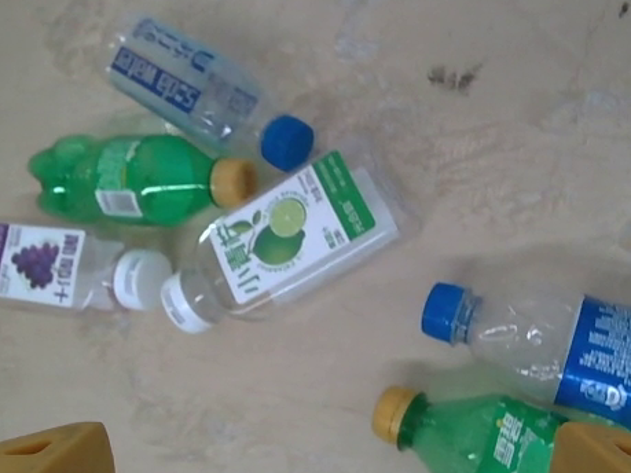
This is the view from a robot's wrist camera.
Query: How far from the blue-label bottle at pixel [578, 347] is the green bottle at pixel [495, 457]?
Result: Best guess: 6.1 centimeters.
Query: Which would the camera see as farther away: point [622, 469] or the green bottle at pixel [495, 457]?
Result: The green bottle at pixel [495, 457] sits farther back.
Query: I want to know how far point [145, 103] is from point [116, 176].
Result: They're about 5.8 centimeters apart.
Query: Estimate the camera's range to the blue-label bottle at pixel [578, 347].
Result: 23.2 centimeters or so.
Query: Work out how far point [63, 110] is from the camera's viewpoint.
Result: That's 45.6 centimeters.
